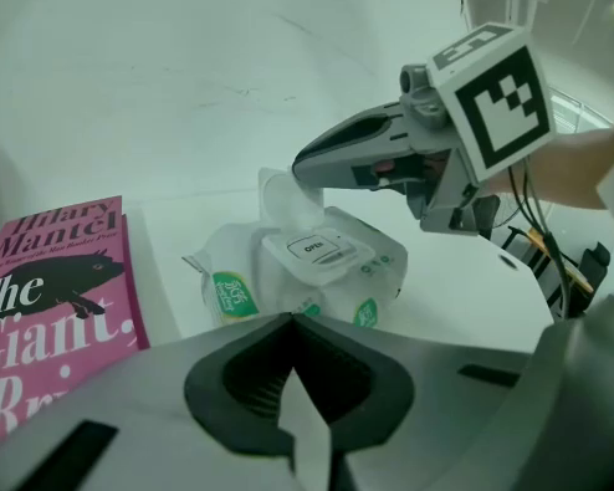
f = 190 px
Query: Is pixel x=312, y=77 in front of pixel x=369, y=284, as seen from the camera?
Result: nope
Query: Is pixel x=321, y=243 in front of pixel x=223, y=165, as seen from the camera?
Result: yep
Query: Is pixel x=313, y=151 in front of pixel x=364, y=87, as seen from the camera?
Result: yep
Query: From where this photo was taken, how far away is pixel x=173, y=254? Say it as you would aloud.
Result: seventeen centimetres
